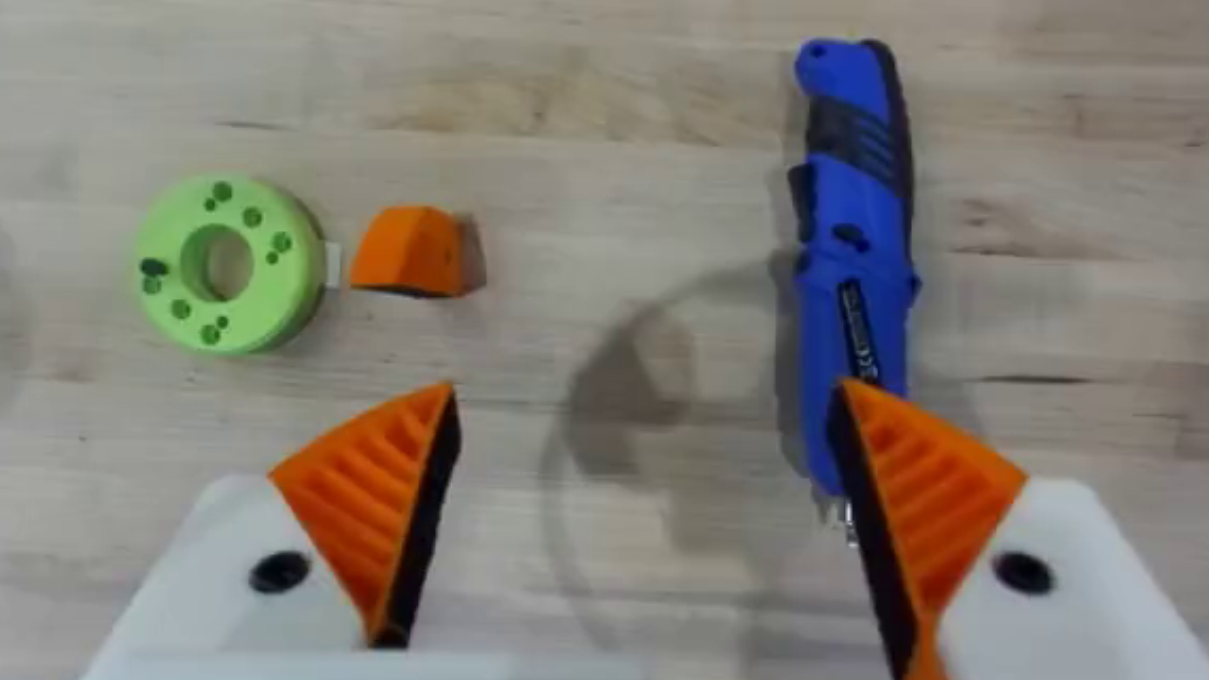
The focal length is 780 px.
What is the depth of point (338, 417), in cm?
39.5
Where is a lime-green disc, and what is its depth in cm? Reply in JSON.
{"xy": [209, 207], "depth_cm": 37.9}
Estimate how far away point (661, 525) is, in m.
0.387
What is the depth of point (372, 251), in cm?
31.1
